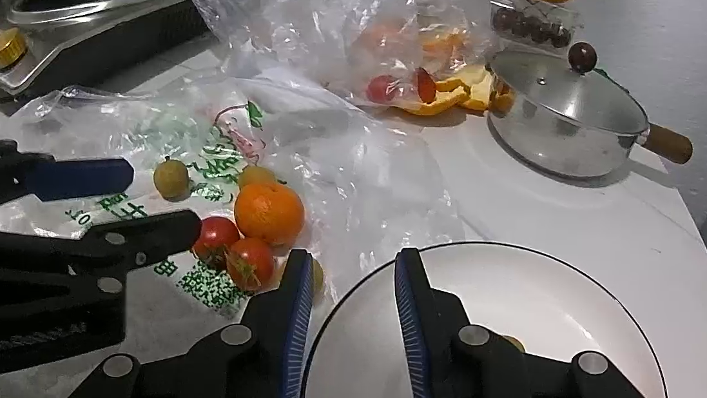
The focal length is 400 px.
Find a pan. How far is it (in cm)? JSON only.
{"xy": [557, 113], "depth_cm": 28.7}
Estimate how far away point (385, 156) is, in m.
0.220
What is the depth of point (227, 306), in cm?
18.9
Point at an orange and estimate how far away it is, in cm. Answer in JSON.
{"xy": [267, 209], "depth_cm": 20.9}
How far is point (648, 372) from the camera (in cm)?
13.5
